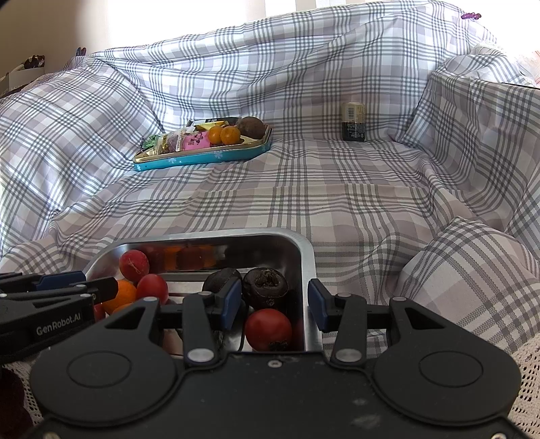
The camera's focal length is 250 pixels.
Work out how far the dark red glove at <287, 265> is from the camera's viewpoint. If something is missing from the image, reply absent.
absent
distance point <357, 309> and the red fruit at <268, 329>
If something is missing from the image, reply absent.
about 3.8 inches
